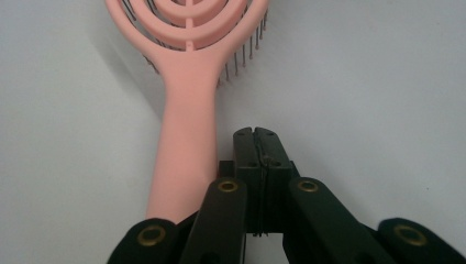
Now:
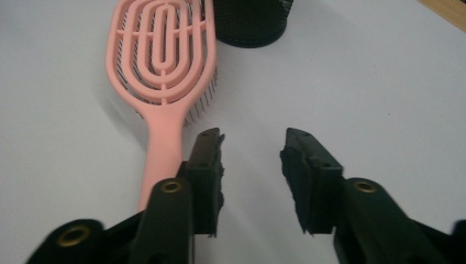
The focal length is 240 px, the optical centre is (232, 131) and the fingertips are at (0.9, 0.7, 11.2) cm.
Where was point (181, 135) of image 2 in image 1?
[214, 100]
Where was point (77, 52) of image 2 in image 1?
out of view
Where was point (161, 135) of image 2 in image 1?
[184, 99]
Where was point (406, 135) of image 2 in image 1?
out of view
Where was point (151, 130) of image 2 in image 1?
[169, 90]
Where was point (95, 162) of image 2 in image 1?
[90, 131]
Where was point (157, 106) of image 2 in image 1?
[179, 52]
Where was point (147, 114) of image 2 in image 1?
[164, 67]
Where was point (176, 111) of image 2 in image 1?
[208, 63]
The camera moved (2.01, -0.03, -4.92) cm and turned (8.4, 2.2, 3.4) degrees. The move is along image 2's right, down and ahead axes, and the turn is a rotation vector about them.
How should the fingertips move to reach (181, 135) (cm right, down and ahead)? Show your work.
In image 1: (214, 100)
Lens distortion: small
Corrected for the turn = (214, 100) rotated by (-8.4, -2.2, -3.4) degrees = (204, 137)
Shift in x = 204 - 181 = 23 px
Pixels from centre = 204 - 232 = -28 px
Depth = (focal length · move right - pixels from centre · move ahead) / shift = (240 · 2.01 - (-28) · (-4.92)) / 23 = (482.4 - 137.76) / 23 = 344.64 / 23 = 15.0 cm
Right of the camera = (x - centre x) · depth / focal length = (181 - 232) · 15.0 / 240 = -3.2 cm
Down from the camera = (y - centre y) · depth / focal length = (135 - 131) · 15.0 / 240 = 0.2 cm
From the fingertips = (right, down, depth) - fingertips = (-3.2, 0.2, 15.0) - (0.9, 0.7, 11.2) = (-4.1, -0.5, 3.8) cm
Between the fingers? no
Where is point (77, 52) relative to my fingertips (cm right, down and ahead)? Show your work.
In image 1: out of view, so can't triangulate
Depth by eye ≈ 19.5 cm
Right of the camera ≈ -12.7 cm
Down from the camera ≈ -6.6 cm
From the fingertips = (right, down, depth) - fingertips = (-12.7, -6.6, 19.5) - (0.9, 0.7, 11.2) = (-13.6, -7.3, 8.3) cm
Between the fingers? no
